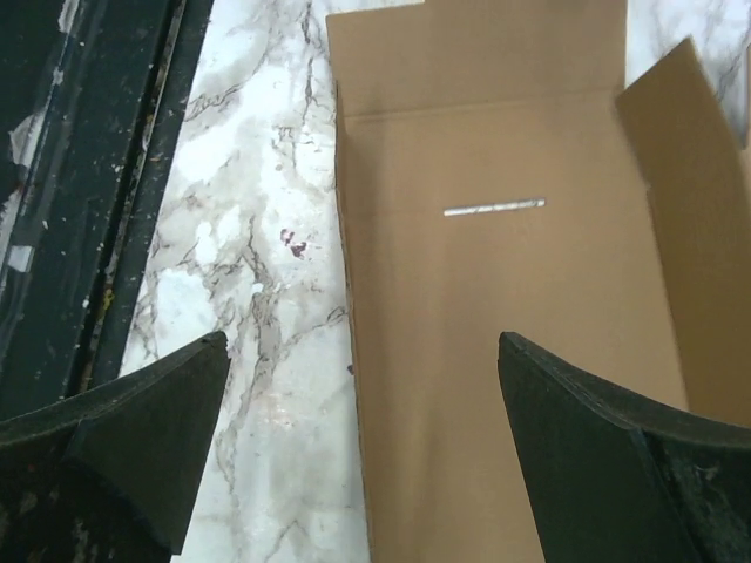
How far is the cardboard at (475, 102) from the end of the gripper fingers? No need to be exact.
around 20 centimetres
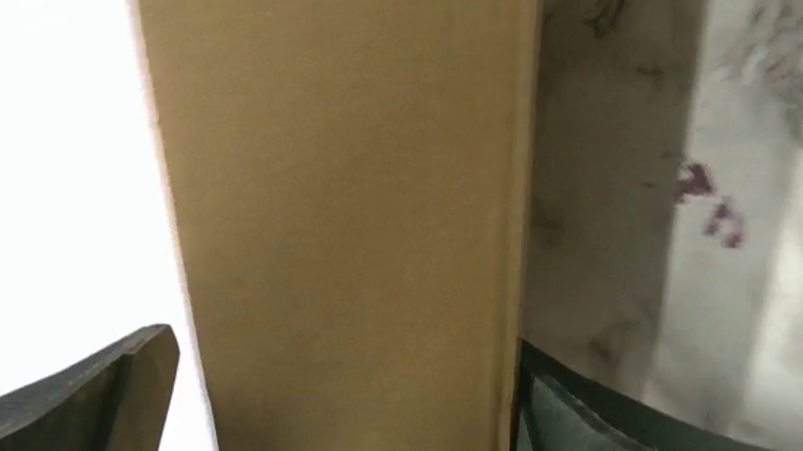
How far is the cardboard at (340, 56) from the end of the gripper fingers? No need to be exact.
around 8 centimetres
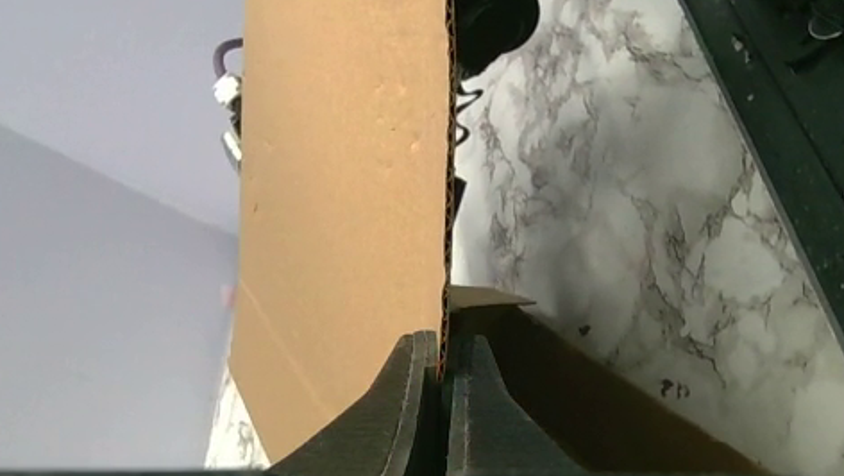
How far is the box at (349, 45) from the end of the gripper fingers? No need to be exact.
around 9 centimetres
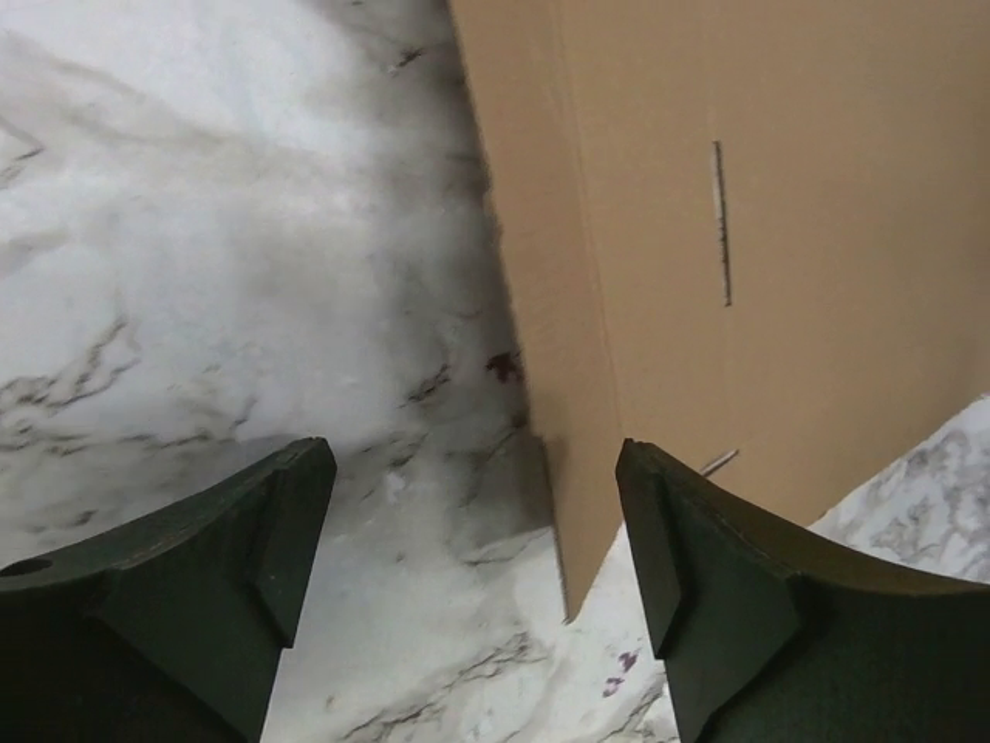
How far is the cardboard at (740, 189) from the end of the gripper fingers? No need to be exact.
around 15 centimetres
